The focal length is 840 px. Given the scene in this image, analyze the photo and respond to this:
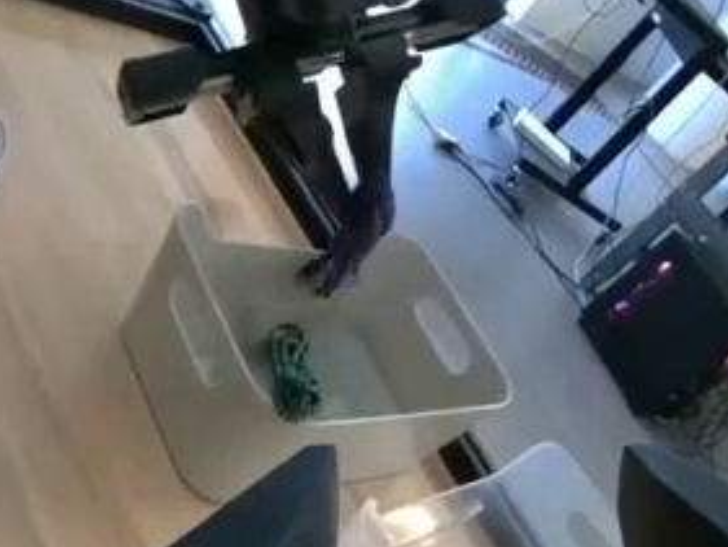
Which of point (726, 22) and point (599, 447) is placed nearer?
point (599, 447)

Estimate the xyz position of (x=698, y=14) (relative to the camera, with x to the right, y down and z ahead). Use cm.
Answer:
(126.2, -97.3, 315.0)

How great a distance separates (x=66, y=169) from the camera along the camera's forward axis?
0.525 metres

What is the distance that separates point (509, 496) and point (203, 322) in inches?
8.67

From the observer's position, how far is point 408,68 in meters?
0.396

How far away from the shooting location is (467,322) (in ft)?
1.748

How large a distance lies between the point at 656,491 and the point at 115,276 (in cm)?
43.4

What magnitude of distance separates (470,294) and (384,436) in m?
2.341

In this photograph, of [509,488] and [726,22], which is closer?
[509,488]

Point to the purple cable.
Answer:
(348, 250)

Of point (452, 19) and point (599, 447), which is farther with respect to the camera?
point (599, 447)

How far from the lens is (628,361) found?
300.5 centimetres

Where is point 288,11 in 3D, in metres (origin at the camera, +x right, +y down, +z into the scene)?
(-0.031, -0.109, 0.363)

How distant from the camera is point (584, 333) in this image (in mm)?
3123

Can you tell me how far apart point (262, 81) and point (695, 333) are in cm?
278.4

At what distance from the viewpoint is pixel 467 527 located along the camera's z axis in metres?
0.511

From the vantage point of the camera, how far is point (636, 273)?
3081 mm

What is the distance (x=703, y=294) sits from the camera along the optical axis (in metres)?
2.897
